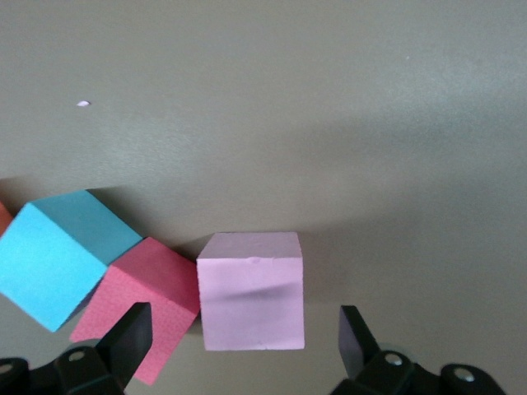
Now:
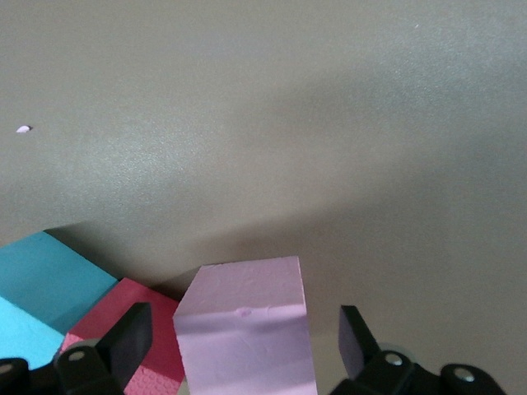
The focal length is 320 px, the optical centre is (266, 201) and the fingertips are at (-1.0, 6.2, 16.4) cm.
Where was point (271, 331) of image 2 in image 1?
[274, 275]
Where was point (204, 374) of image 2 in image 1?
[216, 309]
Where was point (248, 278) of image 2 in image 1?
[255, 242]
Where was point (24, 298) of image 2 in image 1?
[76, 235]
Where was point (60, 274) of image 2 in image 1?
[100, 224]
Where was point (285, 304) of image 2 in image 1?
[286, 256]
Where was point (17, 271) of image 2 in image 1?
[70, 215]
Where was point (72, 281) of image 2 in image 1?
[109, 231]
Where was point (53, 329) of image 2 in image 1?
[98, 261]
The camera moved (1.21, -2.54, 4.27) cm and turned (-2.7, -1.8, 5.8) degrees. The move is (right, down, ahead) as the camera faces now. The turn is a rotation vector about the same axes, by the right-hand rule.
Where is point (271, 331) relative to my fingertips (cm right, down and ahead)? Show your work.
Same point in image 1: (274, 275)
Lens distortion: small
Corrected for the turn = (274, 275) rotated by (2.7, 1.8, -5.8) degrees = (291, 258)
Disparity in y = 258 − 331 = -73 px
Pixels from centre = 258 − 201 = 57 px
Depth = (focal length × move down − pixels from centre × move ahead) ÷ disparity = (320 × (-2.54) − 57 × 4.27) ÷ (-73) = (-812.8 − 243.39) ÷ (-73) = -1056.19 ÷ (-73) = 14.5 cm
Right of the camera = (x − centre x) × depth ÷ focal length = (271 − 266) × 14.5 ÷ 320 = 0.2 cm
Down from the camera = (y − centre y) × depth ÷ focal length = (331 − 201) × 14.5 ÷ 320 = 5.9 cm
Offset = (right, down, depth) − fingertips = (0.2, 5.9, 14.5) − (-1.0, 6.2, 16.4) = (1.2, -0.3, -1.9) cm
Would closing now pinch that exact spot? yes
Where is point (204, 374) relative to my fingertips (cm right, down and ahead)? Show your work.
Same point in image 1: (216, 309)
Lens distortion: small
Corrected for the turn = (216, 309) rotated by (2.7, 1.8, -5.8) degrees = (237, 296)
Disparity in y = 296 − 374 = -78 px
Pixels from centre = 296 − 201 = 95 px
Depth = (focal length × move down − pixels from centre × move ahead) ÷ disparity = (320 × (-2.54) − 95 × 4.27) ÷ (-78) = (-812.8 − 405.65) ÷ (-78) = -1218.45 ÷ (-78) = 15.6 cm
Right of the camera ≈ -3.0 cm
Down from the camera ≈ 8.6 cm
Offset = (right, down, depth) − fingertips = (-3.0, 8.6, 15.6) − (-1.0, 6.2, 16.4) = (-2.0, 2.4, -0.8) cm
Would closing now pinch that exact spot? no
